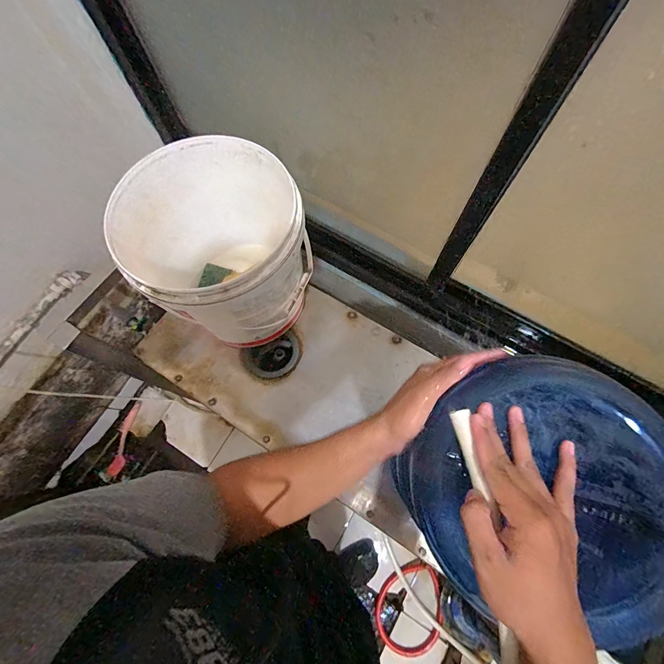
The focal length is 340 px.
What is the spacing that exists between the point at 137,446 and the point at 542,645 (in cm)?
152.0

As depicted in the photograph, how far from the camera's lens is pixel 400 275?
30.78 inches

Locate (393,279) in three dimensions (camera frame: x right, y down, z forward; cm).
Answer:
(14.7, -12.5, 80.3)

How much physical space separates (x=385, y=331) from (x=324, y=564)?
0.934 m

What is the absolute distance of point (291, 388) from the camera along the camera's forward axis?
0.742 meters

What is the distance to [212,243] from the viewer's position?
2.490 feet

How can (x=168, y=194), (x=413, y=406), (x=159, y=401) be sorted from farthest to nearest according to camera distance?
(x=159, y=401)
(x=168, y=194)
(x=413, y=406)

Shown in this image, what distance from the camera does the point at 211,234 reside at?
737 millimetres

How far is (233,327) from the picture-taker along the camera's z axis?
0.617 meters

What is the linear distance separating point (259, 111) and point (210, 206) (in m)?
0.198

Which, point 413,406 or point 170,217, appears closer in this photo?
point 413,406

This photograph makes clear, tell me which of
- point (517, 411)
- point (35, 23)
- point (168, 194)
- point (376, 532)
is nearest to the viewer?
point (517, 411)

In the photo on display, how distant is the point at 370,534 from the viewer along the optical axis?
1.244m

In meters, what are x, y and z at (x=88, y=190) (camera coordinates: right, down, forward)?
(-0.764, -0.443, 1.058)

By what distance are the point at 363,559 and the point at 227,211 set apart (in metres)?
1.240

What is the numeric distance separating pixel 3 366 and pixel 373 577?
1326 mm

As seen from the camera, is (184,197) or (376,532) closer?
(184,197)

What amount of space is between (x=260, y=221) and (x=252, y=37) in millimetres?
334

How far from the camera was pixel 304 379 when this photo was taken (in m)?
0.749

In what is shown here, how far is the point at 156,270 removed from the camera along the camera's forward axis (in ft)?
2.284

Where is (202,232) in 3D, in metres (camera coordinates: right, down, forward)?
(-0.274, -0.211, 0.713)

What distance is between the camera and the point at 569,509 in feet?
0.959
